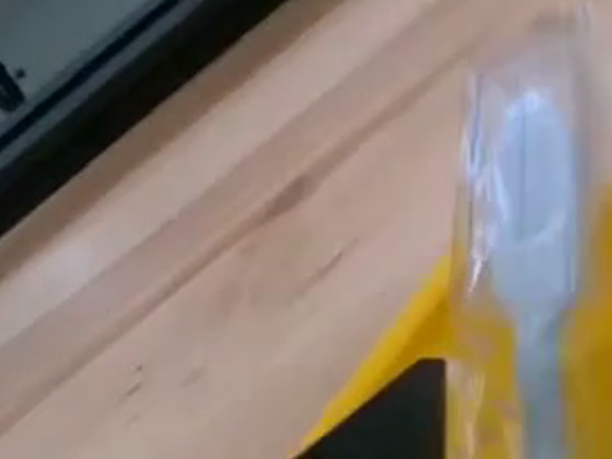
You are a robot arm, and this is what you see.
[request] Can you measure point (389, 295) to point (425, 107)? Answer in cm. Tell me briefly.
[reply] Around 5.4 cm.
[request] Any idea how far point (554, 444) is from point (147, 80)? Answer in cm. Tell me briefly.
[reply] ~20.0 cm
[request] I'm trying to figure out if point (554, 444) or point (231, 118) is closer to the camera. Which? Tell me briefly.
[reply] The closer one is point (554, 444).
